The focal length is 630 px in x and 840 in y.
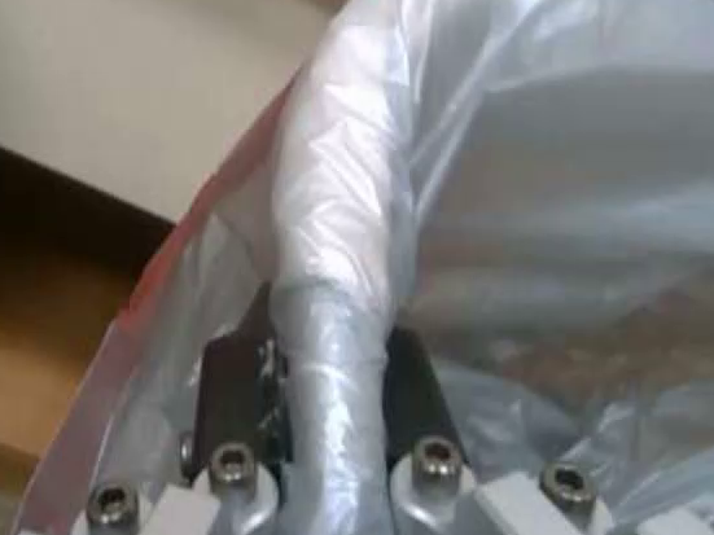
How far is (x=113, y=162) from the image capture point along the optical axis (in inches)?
14.56

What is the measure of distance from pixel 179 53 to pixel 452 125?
0.232 m

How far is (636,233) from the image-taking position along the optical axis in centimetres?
18.8

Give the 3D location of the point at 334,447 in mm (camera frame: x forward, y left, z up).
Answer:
(103, 4, -22)

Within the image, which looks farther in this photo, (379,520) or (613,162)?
(613,162)

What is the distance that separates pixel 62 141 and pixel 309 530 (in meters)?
0.324

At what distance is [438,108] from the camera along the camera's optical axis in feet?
0.513

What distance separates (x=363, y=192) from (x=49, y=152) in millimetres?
304

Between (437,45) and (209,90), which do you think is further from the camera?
(209,90)

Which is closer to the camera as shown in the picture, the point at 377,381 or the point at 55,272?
the point at 377,381

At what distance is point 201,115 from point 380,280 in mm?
271

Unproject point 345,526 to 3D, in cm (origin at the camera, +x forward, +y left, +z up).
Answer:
(9.8, 0.2, -3.0)

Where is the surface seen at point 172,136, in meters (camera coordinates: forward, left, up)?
(0.367, 0.111, 0.059)

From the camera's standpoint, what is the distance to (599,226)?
0.612 feet

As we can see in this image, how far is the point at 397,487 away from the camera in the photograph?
100mm

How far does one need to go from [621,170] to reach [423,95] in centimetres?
6.5

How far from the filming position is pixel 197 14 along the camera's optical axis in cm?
33.7

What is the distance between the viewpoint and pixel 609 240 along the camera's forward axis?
0.188m

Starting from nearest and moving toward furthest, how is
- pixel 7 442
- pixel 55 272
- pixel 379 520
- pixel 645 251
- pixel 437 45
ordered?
pixel 379 520
pixel 437 45
pixel 645 251
pixel 7 442
pixel 55 272

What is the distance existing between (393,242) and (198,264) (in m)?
0.058

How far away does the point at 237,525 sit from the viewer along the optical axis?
0.304 feet

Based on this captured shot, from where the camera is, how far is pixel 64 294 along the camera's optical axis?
59.9 cm

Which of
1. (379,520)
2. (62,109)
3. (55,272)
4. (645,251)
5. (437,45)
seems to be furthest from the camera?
(55,272)
